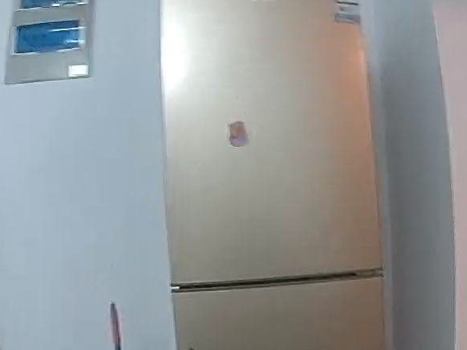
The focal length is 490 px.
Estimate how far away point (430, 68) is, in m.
1.385
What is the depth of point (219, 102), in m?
1.147
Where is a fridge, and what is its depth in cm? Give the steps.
Location: (270, 148)
Edges: (169, 248), (379, 235)
Size in pixels = √((379 - 169)² + (248 - 235)²) = 210 px
True size ≈ 51.6 cm
Depth = focal length × true size / size in pixels = 490 × 51.6 / 210 = 120.4 cm
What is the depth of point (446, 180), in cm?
135.2
